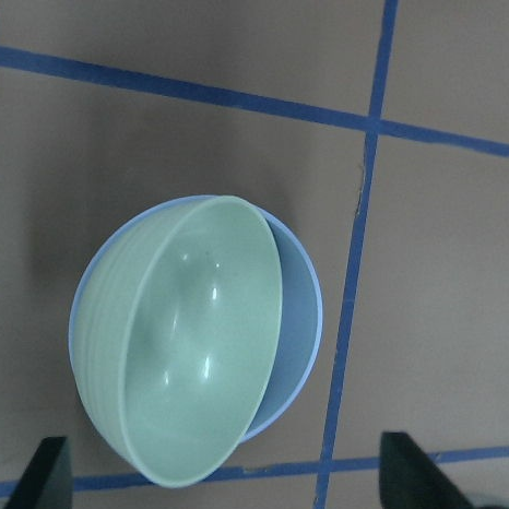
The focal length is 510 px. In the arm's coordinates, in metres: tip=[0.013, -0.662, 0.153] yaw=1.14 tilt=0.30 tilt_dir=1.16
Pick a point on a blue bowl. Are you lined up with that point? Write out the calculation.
Blue bowl: at (302, 314)
Going straight down, the gripper lands at: (137, 343)
Offset right in the picture: about 0.088 m
Offset up in the picture: about 0.015 m
Picture right, in the arm's axes = (cos(yaw), sin(yaw)) = (cos(1.14), sin(1.14)) = (0.418, 0.909)
Picture up, in the arm's axes = (-sin(yaw), cos(yaw)) = (-0.909, 0.418)
Move = offset right * picture right + offset up * picture up = 0.088 * (0.418, 0.909) + 0.015 * (-0.909, 0.418) = (0.023, 0.086) m
Goal = tip + move = (0.013, -0.662) + (0.023, 0.086) = (0.036, -0.576) m
Distance to move = sqrt(0.023^2 + 0.086^2) = 0.089 m
Lined up (within 0.02 m)? 0.089 >= 0.02, so no
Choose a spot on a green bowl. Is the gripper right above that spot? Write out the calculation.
Green bowl: at (177, 319)
Going straight down, the gripper lands at: (137, 343)
Offset right in the picture: about 0.026 m
Offset up in the picture: about 0.010 m
Picture right, in the arm's axes = (cos(yaw), sin(yaw)) = (cos(1.14), sin(1.14)) = (0.418, 0.909)
Picture up, in the arm's axes = (-sin(yaw), cos(yaw)) = (-0.909, 0.418)
Move = offset right * picture right + offset up * picture up = 0.026 * (0.418, 0.909) + 0.010 * (-0.909, 0.418) = (0.002, 0.028) m
Goal = tip + move = (0.013, -0.662) + (0.002, 0.028) = (0.015, -0.634) m
Distance to move = sqrt(0.002^2 + 0.028^2) = 0.028 m
Lined up (within 0.02 m)? 0.028 >= 0.02, so no
